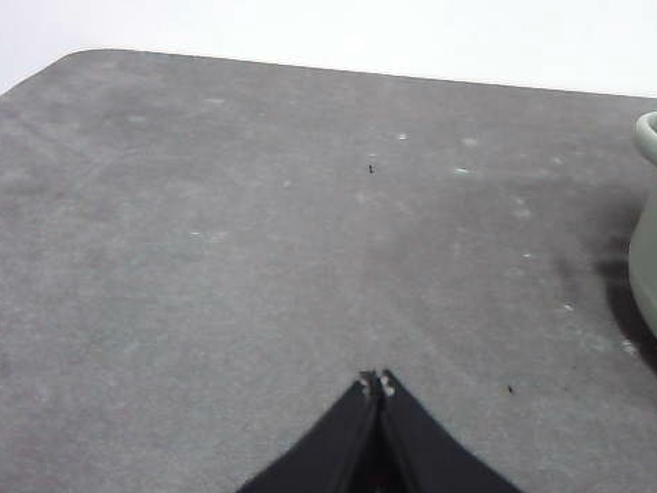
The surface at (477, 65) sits 751 mm from the camera.
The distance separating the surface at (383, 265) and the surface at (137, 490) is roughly 201 mm.
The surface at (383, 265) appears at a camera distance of 393 mm.
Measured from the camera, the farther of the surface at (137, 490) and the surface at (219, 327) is the surface at (219, 327).
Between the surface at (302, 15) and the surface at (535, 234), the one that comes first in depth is the surface at (535, 234).
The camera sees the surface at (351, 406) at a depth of 110 mm.
